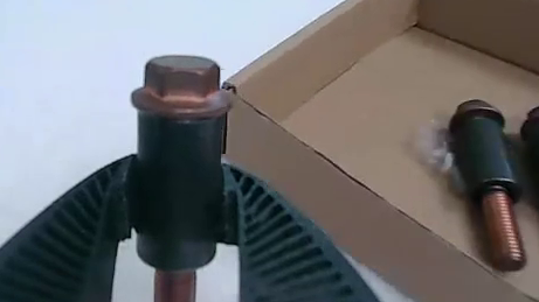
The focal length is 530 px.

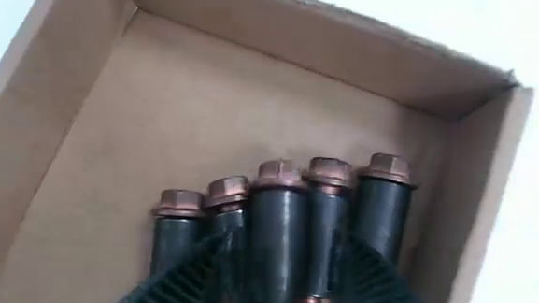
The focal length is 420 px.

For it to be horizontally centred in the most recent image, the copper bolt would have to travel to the right.
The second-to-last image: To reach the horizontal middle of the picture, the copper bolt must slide left.
